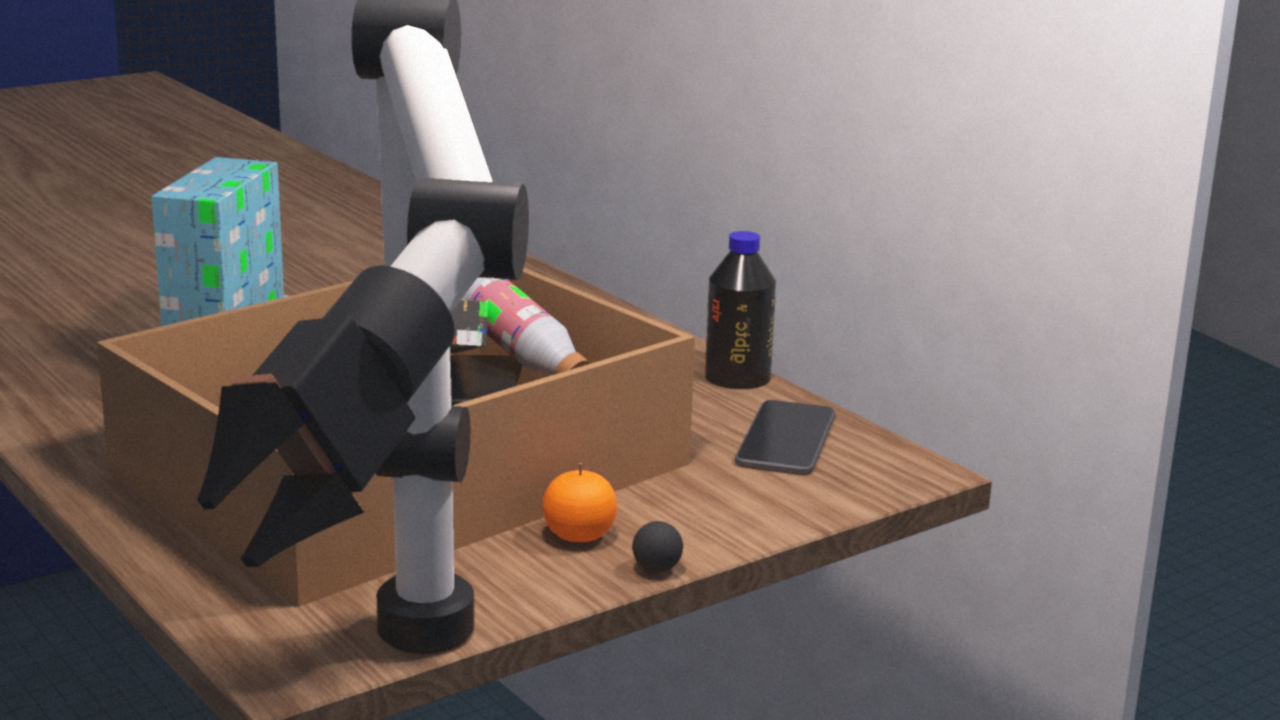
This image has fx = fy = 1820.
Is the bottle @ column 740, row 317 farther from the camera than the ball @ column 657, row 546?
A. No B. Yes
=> B
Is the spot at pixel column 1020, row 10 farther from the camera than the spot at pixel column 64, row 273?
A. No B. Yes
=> A
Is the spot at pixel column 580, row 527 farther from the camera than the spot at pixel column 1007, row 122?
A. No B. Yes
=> A
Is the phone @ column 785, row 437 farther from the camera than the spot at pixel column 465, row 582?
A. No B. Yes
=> B
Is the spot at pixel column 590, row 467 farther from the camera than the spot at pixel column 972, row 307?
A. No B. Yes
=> A
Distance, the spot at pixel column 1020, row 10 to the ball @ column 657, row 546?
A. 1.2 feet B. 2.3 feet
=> B
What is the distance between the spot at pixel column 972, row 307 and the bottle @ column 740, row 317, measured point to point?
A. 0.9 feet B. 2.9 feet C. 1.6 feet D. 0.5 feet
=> A
